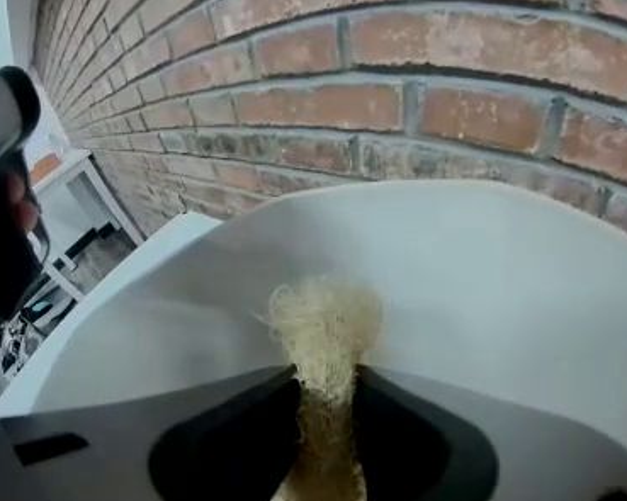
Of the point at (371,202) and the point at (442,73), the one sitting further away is the point at (442,73).
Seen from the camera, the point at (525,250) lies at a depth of 4.3 in.
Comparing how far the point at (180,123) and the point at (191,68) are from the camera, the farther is the point at (180,123).
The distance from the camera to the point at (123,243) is 77.8 in.
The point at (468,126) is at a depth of 7.2 in.
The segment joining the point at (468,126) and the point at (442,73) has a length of 2.0 in.
